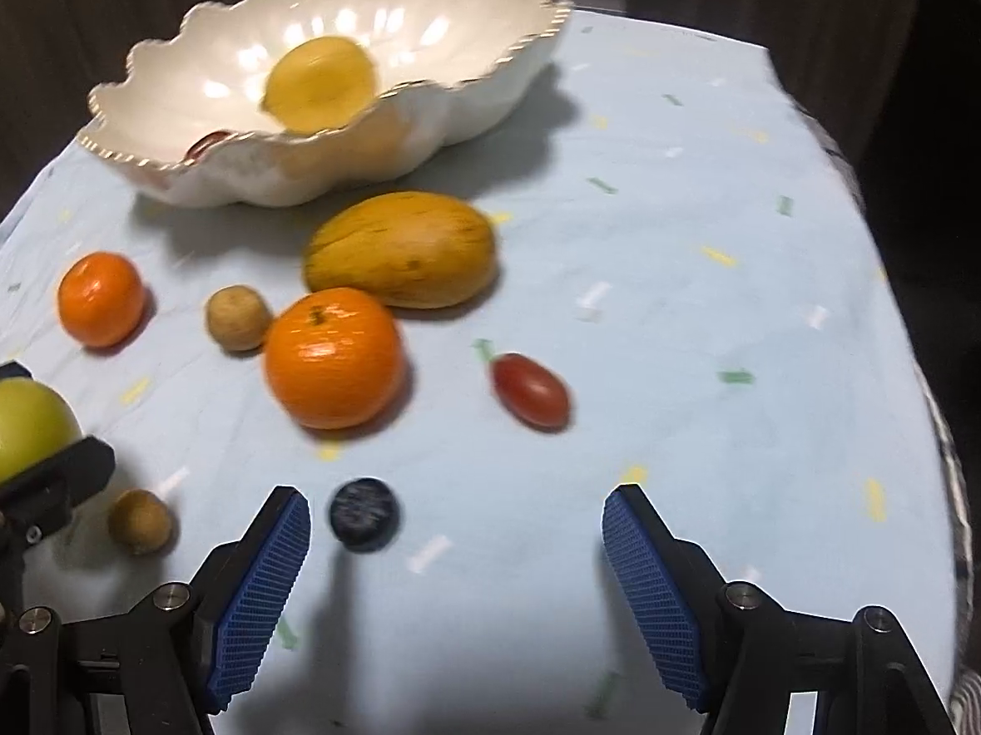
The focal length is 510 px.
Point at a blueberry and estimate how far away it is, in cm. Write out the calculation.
Pixel: (364, 515)
Opposite edges: (338, 488), (390, 541)
Apparent size = √((390 - 338)² + (541 - 488)²) = 74 px
Real size ≈ 2.2 cm
Depth = focal length · real size / apparent size = 510 · 2.2 / 74 = 15.2 cm
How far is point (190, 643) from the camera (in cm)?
6.5
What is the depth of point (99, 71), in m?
0.704
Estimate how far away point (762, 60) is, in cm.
28.4
